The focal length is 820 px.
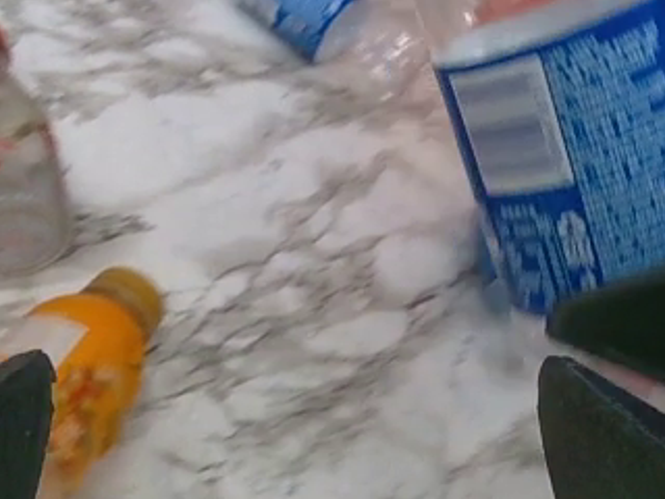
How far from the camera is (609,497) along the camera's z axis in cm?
11.1

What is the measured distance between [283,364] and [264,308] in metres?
0.035

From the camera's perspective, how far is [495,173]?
21.3 cm

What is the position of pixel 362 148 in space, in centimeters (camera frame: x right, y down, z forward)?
(2.1, -7.0, 57.1)

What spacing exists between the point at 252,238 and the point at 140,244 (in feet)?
0.226

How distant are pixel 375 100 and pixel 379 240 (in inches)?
5.10

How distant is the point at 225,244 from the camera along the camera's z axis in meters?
0.476

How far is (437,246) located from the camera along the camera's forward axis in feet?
1.801

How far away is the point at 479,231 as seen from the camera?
574 mm

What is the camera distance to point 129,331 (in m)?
0.368

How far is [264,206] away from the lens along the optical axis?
0.504 m

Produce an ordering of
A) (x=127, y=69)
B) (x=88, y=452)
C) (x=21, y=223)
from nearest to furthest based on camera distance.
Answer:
(x=88, y=452) → (x=21, y=223) → (x=127, y=69)

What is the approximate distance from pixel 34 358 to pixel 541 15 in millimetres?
134

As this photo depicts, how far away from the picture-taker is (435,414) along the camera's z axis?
0.472 m

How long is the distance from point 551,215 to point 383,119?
40.0 cm

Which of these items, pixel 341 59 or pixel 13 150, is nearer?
pixel 13 150

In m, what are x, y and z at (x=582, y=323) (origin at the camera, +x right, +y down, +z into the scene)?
(0.064, 0.019, 0.209)

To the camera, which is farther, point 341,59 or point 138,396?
point 341,59

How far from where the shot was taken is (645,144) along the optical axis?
0.646ft

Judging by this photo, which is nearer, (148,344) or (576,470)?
(576,470)

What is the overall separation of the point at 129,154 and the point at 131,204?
37mm

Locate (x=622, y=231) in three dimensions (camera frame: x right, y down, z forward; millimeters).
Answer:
(72, -4, 203)

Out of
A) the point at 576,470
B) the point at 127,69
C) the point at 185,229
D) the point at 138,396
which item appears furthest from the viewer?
the point at 127,69
